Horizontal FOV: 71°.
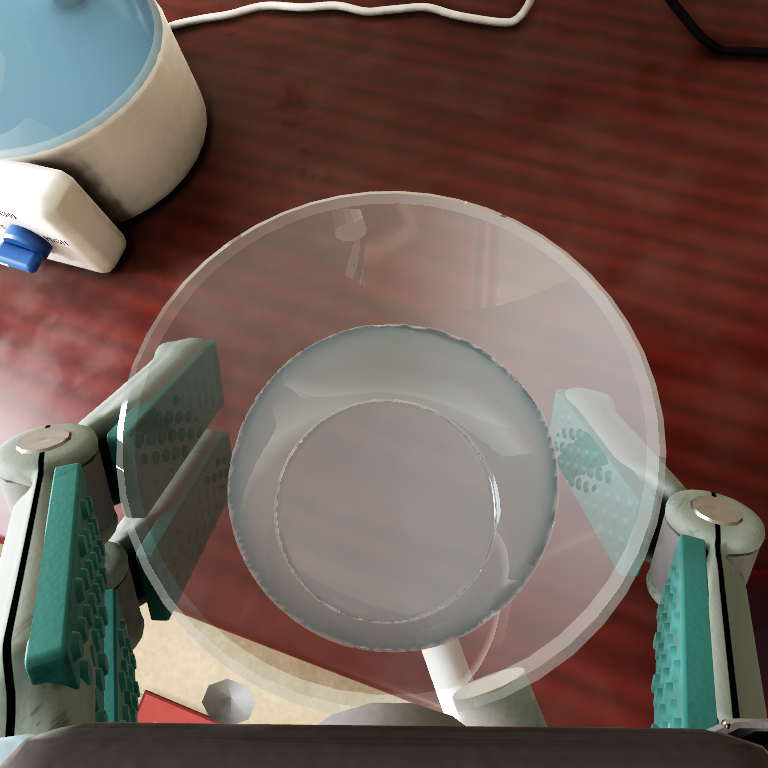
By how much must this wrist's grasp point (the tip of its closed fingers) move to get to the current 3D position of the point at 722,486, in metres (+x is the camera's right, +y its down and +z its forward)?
(0.168, 0.037, 0.135)

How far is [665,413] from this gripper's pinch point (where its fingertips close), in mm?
210

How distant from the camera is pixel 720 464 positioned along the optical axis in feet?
0.89

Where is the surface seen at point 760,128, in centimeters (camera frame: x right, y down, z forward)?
(23.8, -16.2, 33.9)

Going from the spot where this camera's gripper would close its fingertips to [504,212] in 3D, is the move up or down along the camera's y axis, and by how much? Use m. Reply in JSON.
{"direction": "up", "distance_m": 0.121}

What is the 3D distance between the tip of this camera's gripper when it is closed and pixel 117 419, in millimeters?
61

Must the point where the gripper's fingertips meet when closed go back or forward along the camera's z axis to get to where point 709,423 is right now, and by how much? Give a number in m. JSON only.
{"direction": "forward", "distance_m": 0.146}

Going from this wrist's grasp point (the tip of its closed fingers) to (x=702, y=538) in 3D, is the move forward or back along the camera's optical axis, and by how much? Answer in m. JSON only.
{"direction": "back", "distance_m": 0.045}

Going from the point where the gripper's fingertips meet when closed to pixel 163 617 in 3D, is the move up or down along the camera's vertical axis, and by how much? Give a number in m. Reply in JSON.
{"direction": "down", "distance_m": 0.033}

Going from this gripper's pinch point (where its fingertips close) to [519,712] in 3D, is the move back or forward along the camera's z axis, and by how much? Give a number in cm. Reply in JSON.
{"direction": "back", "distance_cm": 5.5}

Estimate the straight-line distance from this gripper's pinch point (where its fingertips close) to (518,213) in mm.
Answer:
248

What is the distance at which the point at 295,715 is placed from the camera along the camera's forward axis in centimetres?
107.7

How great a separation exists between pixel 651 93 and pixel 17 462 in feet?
1.36

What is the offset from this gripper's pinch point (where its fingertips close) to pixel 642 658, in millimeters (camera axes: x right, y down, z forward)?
(117, 111, 112)

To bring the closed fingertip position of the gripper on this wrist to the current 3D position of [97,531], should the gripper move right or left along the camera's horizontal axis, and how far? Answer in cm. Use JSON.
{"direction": "left", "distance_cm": 4.5}

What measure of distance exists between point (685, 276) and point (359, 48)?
27.9cm

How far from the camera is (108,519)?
0.09 m

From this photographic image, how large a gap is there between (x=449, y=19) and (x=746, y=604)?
437 millimetres

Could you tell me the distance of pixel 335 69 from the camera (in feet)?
1.27

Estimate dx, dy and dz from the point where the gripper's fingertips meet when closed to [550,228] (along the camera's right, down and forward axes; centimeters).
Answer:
(10.0, -10.9, 19.5)
